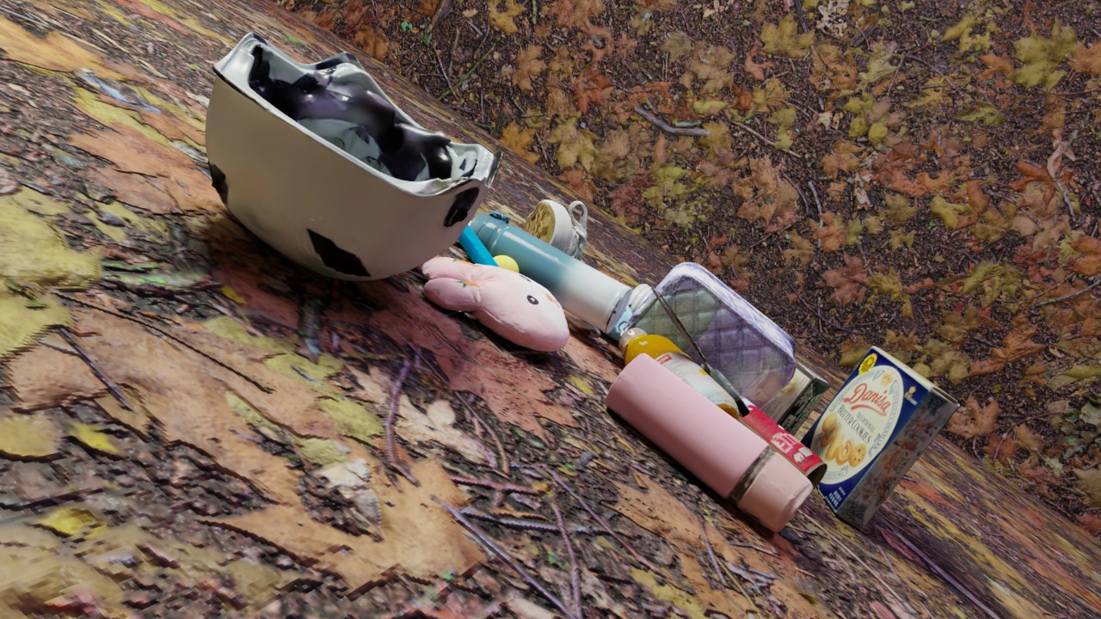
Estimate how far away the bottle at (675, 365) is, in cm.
87.4
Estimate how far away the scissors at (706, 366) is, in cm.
85.5
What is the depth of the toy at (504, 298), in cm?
79.8
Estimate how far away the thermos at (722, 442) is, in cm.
74.8
